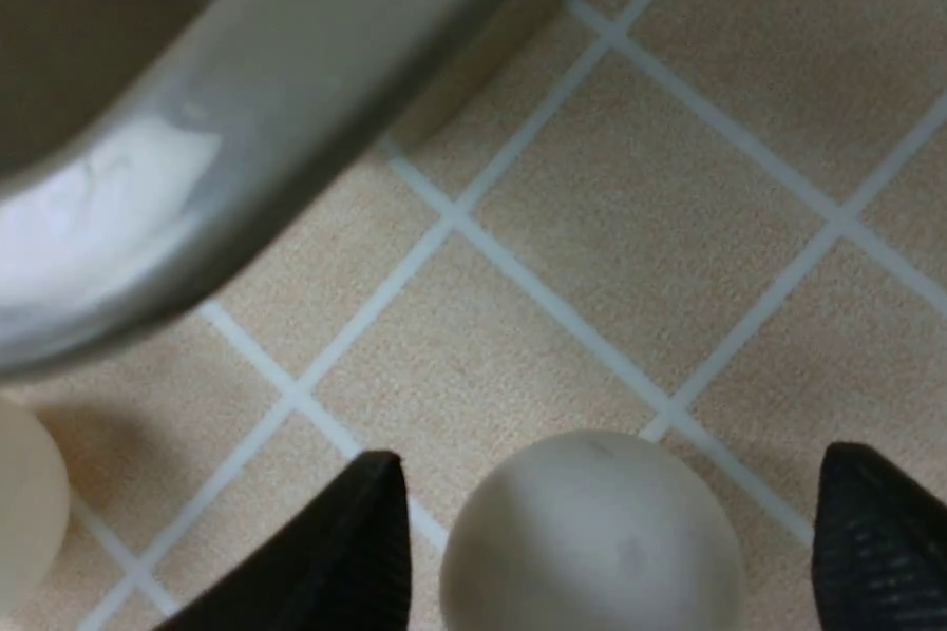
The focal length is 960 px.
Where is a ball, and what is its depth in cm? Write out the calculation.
Position in the image: (591, 539)
Opposite edges: (452, 530), (733, 530)
Size in pixels = 733 - 452 = 281 px
True size ~ 3.5 cm
Distance = focal length * true size / size in pixels = 960 * 3.5 / 281 = 12.0 cm
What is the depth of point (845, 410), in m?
0.143
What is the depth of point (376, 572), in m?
0.102
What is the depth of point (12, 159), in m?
0.089
